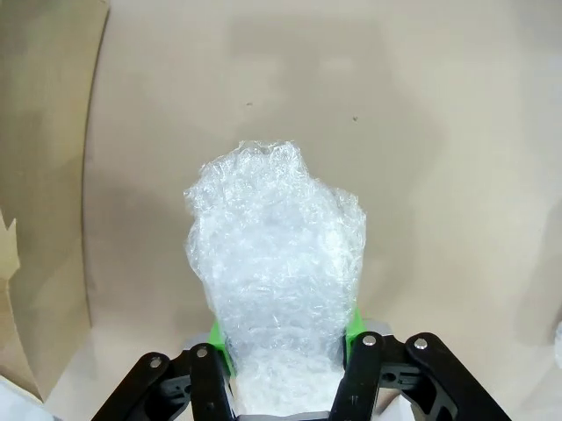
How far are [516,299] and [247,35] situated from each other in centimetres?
27.7

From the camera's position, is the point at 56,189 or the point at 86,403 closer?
the point at 56,189

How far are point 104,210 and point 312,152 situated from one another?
13.3 cm

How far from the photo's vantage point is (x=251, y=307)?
11.2 cm

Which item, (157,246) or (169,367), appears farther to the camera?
(157,246)

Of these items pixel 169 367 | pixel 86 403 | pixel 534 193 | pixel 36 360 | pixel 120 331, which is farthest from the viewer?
pixel 86 403

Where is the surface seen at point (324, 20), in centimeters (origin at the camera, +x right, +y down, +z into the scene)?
(2.1, -10.1, 14.4)

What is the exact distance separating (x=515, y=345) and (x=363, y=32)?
0.983 ft

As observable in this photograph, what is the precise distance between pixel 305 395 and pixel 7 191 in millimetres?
159

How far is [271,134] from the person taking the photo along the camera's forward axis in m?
0.167

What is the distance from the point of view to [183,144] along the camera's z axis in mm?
168

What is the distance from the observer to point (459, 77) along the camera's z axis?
0.152m

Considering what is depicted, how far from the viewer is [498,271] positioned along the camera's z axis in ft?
0.655

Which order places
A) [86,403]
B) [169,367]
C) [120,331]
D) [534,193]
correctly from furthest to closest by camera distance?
1. [86,403]
2. [120,331]
3. [534,193]
4. [169,367]

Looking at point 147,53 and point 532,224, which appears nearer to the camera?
point 147,53

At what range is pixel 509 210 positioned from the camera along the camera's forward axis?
182 millimetres

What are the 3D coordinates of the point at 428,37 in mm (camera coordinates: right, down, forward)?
(80, -99, 145)

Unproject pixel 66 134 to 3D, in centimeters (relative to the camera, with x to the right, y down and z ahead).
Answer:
(-11.7, -4.4, 14.1)

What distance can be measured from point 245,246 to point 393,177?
10.6 cm

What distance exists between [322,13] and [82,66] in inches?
5.14

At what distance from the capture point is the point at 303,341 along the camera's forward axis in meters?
0.115

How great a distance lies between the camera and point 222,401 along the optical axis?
0.077 metres

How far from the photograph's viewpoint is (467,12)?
0.449 ft
